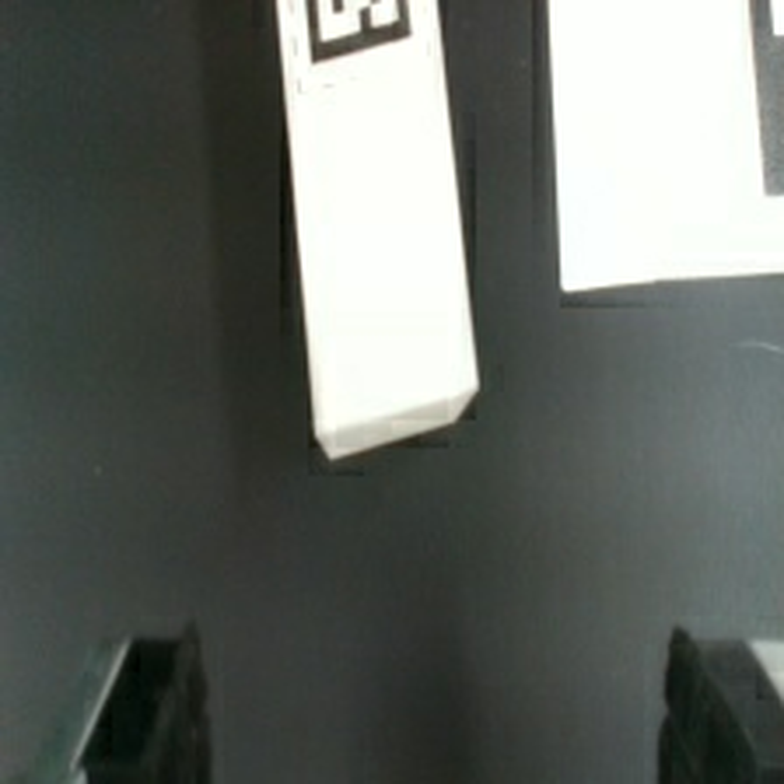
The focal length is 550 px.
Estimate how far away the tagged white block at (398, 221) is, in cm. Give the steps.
Real size ~ 2.9 cm
Opposite edges: (300, 230), (457, 216)
Size in the image = sqrt((457 - 300)**2 + (230 - 216)**2) = 158 px
Distance = focal length * real size / size in the image = 550 * 2.9 / 158 = 10.1 cm
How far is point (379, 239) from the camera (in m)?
0.10
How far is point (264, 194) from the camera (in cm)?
13.6
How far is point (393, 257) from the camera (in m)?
0.10
